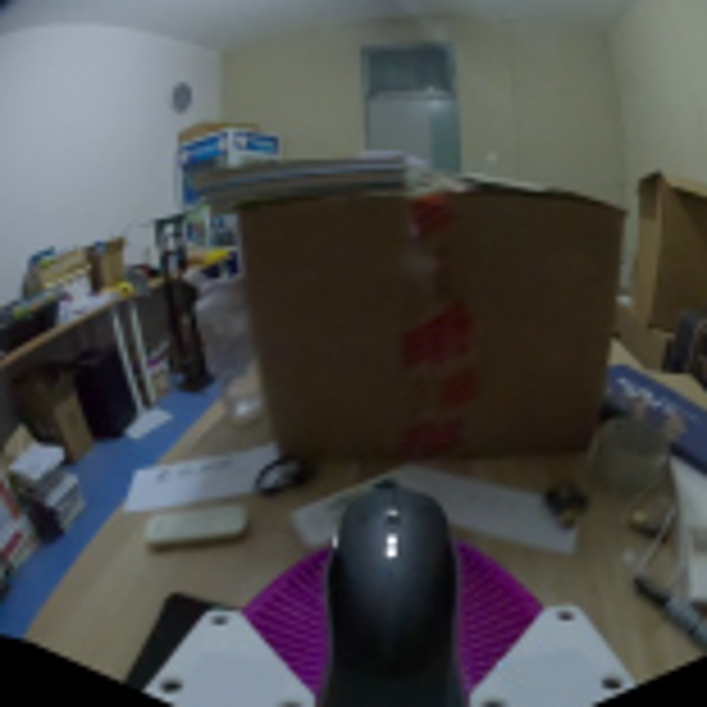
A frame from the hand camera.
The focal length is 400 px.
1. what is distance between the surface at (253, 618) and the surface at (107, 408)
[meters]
2.28 meters.
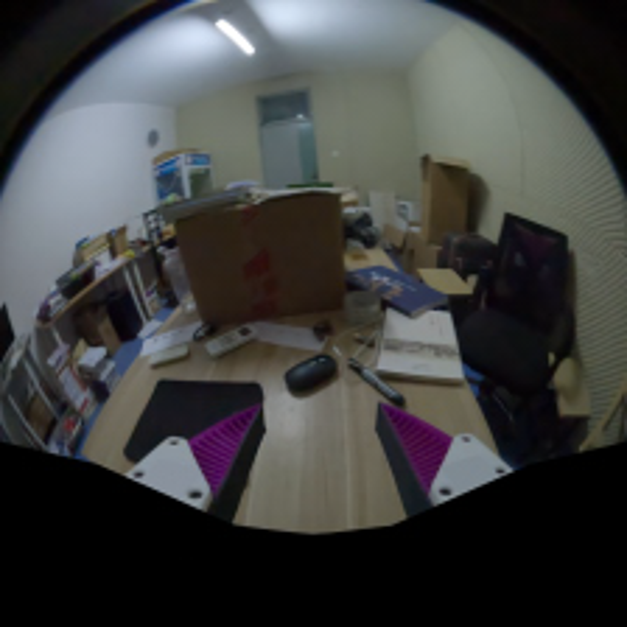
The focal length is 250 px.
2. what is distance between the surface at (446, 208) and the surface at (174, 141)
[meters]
4.29 meters.
